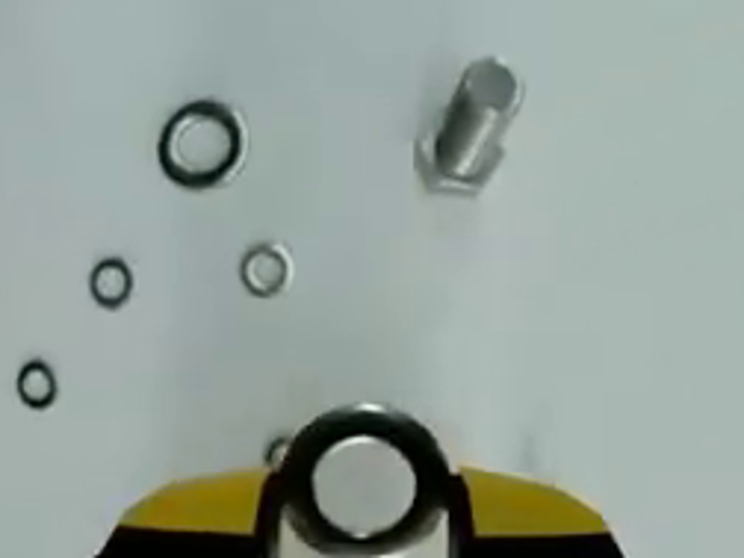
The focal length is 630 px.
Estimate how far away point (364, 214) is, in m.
0.23
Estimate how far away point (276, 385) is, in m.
0.22
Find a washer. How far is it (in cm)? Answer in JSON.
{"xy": [205, 113], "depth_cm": 24.0}
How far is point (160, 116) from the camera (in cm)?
24.1
